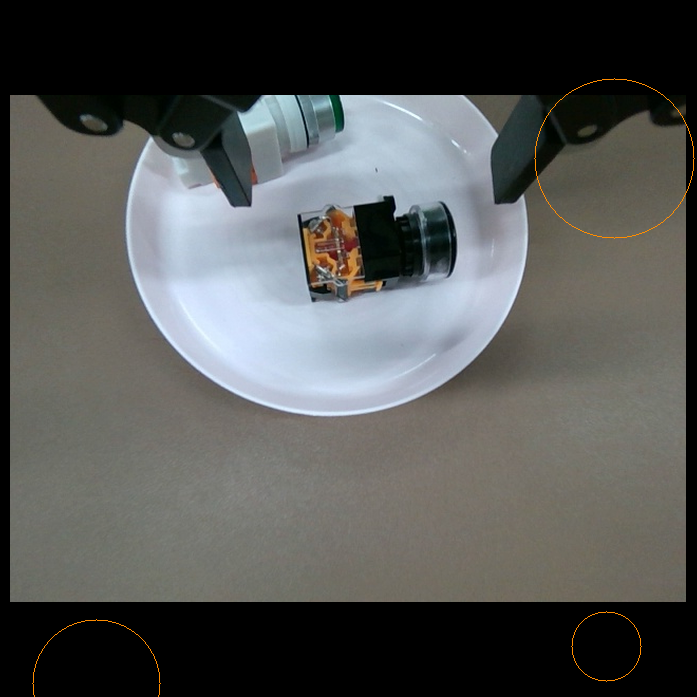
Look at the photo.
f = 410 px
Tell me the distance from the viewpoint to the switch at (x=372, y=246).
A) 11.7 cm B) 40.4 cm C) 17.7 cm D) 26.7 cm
C) 17.7 cm
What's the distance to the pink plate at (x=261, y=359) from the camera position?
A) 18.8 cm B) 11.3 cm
A) 18.8 cm
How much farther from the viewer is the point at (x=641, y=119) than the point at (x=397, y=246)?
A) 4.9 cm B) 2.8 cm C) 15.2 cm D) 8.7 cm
A) 4.9 cm
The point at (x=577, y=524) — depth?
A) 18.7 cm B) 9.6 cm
A) 18.7 cm
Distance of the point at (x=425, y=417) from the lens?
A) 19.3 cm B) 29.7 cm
A) 19.3 cm
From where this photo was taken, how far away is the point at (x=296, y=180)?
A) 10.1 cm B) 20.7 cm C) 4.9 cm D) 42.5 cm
B) 20.7 cm
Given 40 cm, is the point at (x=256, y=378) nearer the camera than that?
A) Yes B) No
A) Yes
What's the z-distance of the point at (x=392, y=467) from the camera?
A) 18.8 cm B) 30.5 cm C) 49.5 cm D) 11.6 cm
A) 18.8 cm
